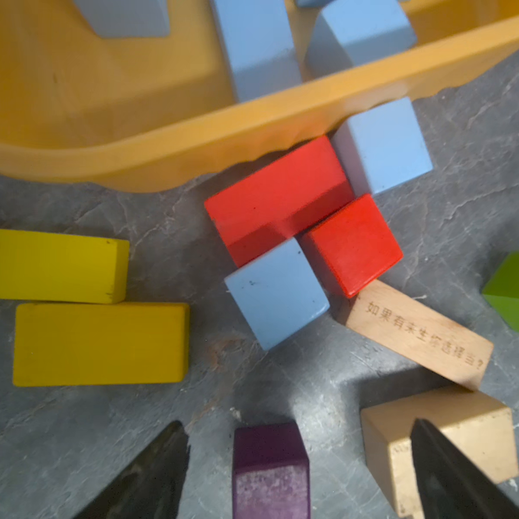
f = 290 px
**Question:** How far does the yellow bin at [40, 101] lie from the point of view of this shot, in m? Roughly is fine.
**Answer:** 0.11

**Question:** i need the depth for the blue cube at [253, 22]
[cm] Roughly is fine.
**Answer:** 12

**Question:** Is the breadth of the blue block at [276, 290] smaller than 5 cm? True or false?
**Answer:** True.

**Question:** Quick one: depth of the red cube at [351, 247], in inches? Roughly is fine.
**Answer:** 4

